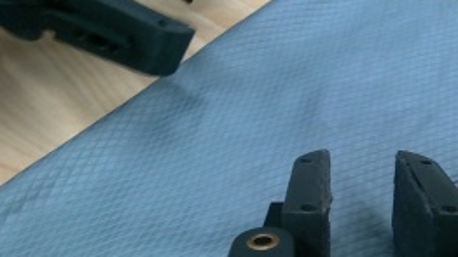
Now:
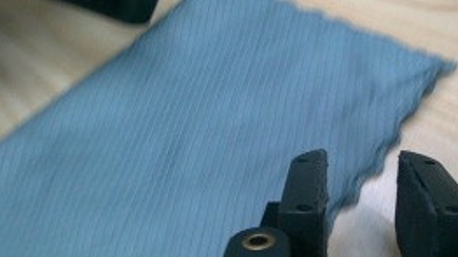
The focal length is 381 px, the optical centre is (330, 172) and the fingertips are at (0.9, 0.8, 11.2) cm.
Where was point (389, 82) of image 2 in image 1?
out of view
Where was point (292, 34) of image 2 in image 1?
[416, 8]
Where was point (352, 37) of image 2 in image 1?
out of view
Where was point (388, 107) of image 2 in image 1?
out of view
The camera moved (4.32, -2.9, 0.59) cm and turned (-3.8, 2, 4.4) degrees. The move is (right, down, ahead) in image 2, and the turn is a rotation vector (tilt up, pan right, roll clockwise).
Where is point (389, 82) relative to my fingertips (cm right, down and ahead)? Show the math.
In image 1: out of view, so can't triangulate
Depth by eye ≈ 14.6 cm
Right of the camera = (x - centre x) · depth / focal length = (389 - 330) · 14.6 / 381 = 2.3 cm
Down from the camera = (y - centre y) · depth / focal length = (82 - 172) · 14.6 / 381 = -3.4 cm
Offset = (right, down, depth) - fingertips = (2.3, -3.4, 14.6) - (0.9, 0.8, 11.2) = (1.4, -4.2, 3.4) cm
Between the fingers? no
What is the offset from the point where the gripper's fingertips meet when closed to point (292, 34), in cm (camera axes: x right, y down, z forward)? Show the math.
In image 1: (416, 8)
Lens distortion: small
With the camera's turn undone = (416, 8) rotated by (3.8, -2, -4.4) degrees = (391, -27)
Shift in x = 391 - 292 = 99 px
Pixels from centre = 391 - 330 = 61 px
Depth = (focal length · move right - pixels from centre · move ahead) / shift = (381 · 4.32 - 61 · 0.59) / 99 = (1645.92 - 35.99) / 99 = 1609.93 / 99 = 16.3 cm
Right of the camera = (x - centre x) · depth / focal length = (292 - 330) · 16.3 / 381 = -1.6 cm
Down from the camera = (y - centre y) · depth / focal length = (34 - 172) · 16.3 / 381 = -5.9 cm
Offset = (right, down, depth) - fingertips = (-1.6, -5.9, 16.3) - (0.9, 0.8, 11.2) = (-2.5, -6.7, 5.1) cm
Between the fingers? no
